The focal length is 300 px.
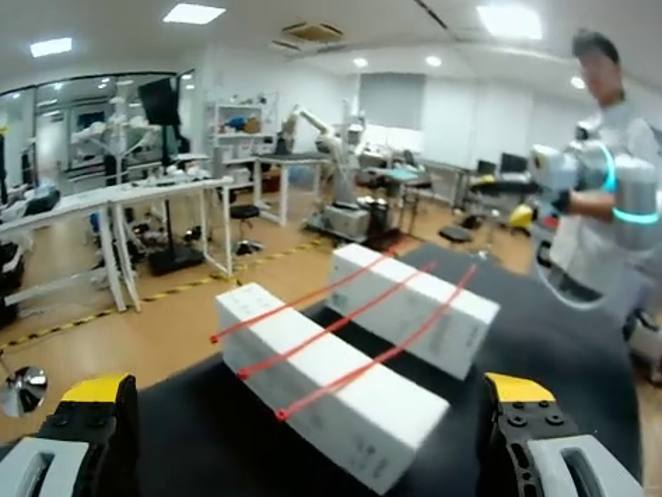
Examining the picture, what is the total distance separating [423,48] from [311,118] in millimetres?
2169

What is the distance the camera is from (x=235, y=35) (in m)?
3.335

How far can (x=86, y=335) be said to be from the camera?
1.270 m

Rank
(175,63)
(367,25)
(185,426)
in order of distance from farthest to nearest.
1. (175,63)
2. (367,25)
3. (185,426)

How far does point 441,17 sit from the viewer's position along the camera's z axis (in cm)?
233.5

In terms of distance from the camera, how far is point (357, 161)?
311.0 centimetres

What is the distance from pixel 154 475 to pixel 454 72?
5322 millimetres

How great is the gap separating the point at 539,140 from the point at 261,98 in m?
4.454

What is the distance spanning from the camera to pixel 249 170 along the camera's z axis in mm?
4548

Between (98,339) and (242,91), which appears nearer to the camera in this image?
(98,339)

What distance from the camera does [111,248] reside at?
1394 mm

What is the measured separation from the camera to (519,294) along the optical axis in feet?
2.081

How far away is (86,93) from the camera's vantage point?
3282 mm

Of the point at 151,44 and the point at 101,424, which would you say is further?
the point at 151,44

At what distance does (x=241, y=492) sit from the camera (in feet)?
0.677

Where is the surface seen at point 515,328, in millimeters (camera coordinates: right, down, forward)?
(377, 159, 503)

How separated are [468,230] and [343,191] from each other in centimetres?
131.4

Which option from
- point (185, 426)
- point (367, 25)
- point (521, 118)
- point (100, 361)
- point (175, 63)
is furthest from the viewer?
point (175, 63)

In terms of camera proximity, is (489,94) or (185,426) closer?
(185,426)

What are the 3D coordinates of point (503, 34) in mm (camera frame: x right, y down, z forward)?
(2004, -2412, 2271)

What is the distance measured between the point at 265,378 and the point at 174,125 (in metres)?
1.983

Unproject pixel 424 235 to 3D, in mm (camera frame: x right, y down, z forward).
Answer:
(1108, -149, 3383)

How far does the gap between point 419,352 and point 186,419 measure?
33.8 centimetres
